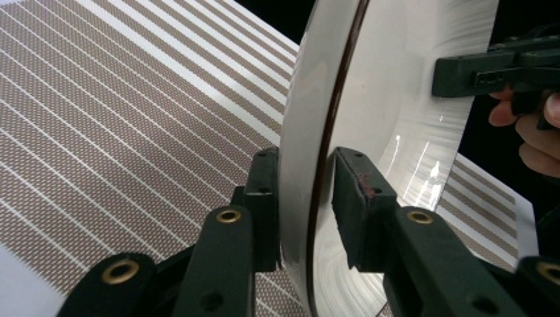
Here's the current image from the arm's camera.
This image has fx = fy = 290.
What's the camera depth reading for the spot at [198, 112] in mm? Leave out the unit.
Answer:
218
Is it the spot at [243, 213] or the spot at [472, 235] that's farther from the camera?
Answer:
spot at [472, 235]
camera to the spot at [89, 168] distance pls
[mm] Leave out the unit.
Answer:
167
